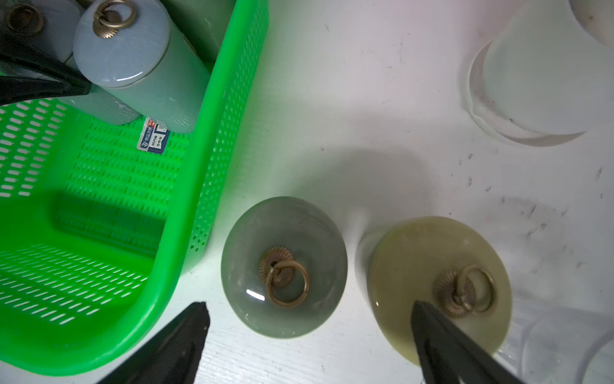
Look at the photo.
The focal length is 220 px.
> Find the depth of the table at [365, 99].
23.9 centimeters
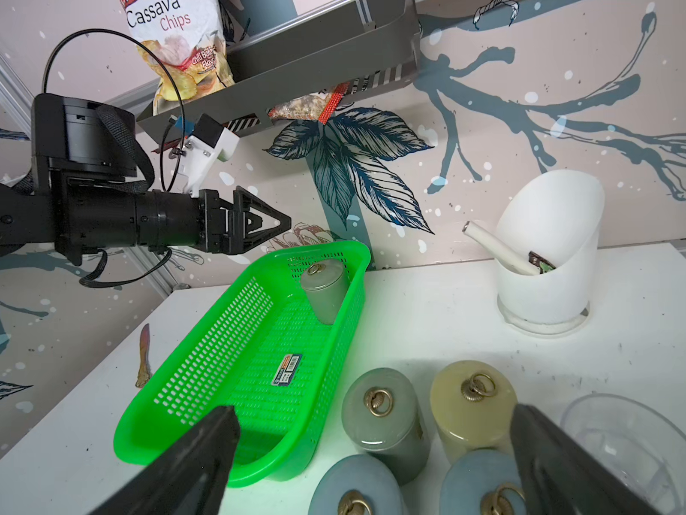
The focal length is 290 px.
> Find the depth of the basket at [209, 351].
49.2 centimeters
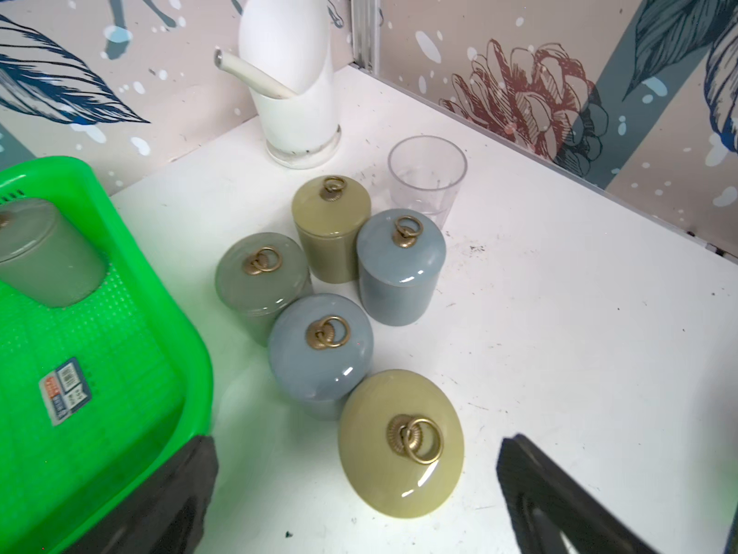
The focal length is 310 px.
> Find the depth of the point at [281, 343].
22.7 centimeters
